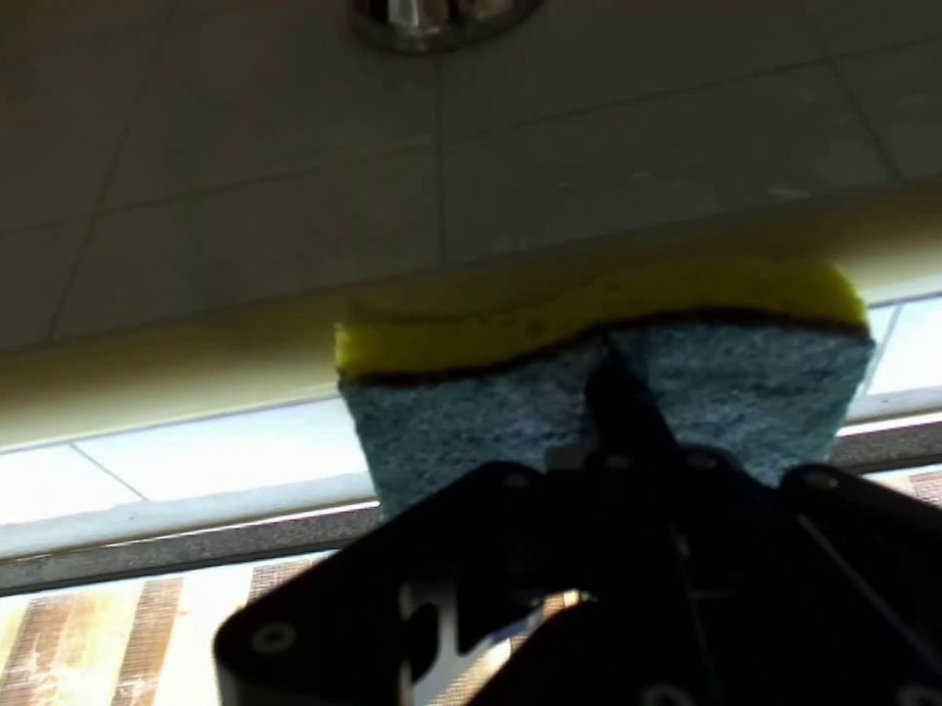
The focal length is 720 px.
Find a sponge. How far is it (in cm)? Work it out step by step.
Location: (740, 331)
Opposite edges: (347, 404), (868, 360)
Apparent size = √((868 − 347)² + (404 − 360)²) = 523 px
Actual size ≈ 11.6 cm
Distance from the camera = focal length × actual size / apparent size = 720 × 11.6 / 523 = 16.0 cm
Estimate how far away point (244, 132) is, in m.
0.229
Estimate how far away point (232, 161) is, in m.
0.222
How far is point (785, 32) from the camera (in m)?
0.205
